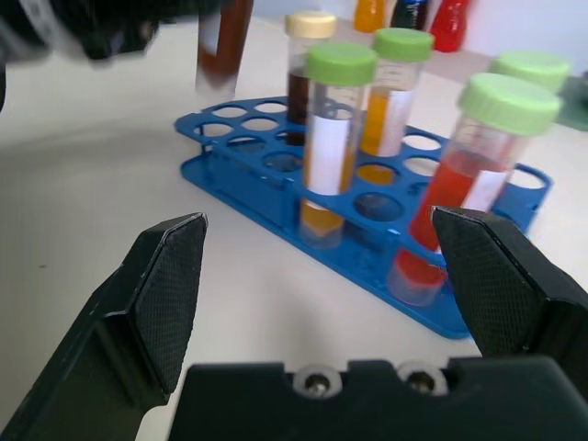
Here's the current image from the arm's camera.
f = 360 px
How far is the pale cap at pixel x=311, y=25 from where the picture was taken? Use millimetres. Roughly 240 millimetres from the viewpoint.
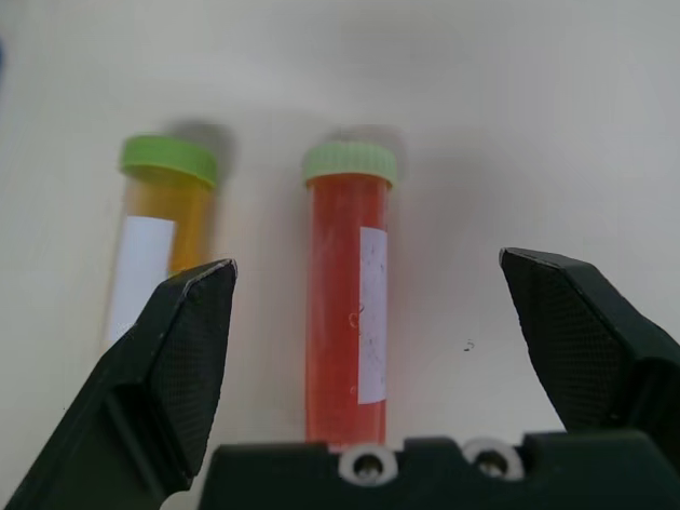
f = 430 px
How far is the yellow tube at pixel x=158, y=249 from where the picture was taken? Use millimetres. Roughly 150 millimetres from the viewpoint.
